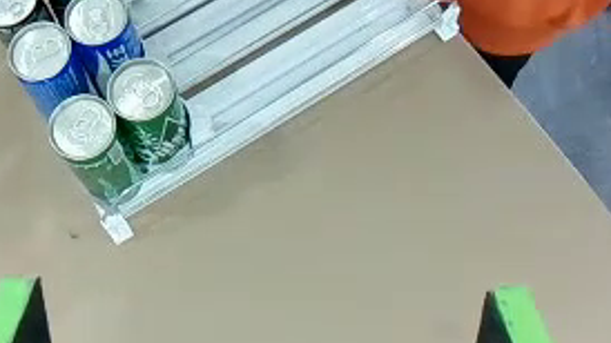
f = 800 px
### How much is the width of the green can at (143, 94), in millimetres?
Just about 49 mm.

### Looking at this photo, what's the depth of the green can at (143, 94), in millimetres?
I'd say 596 mm.

